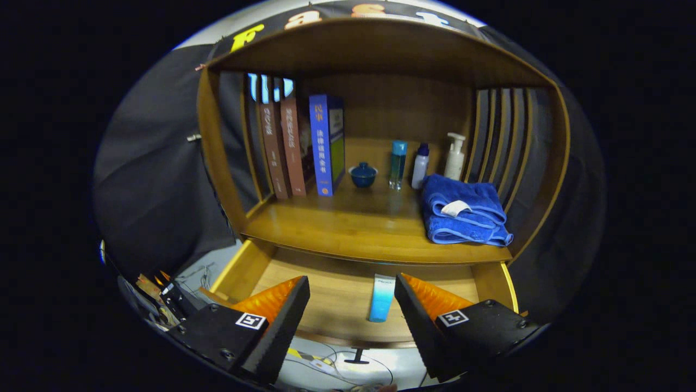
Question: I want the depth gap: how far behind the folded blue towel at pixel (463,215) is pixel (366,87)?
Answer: 0.139 m

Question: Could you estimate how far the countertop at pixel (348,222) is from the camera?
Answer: 0.338 m

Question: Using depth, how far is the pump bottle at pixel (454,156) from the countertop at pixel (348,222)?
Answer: 0.313 m

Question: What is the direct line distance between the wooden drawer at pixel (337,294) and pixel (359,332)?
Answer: 0.094 m

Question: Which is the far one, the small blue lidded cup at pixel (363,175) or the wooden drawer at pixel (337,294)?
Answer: The small blue lidded cup

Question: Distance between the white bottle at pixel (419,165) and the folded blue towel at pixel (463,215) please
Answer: 0.210 m

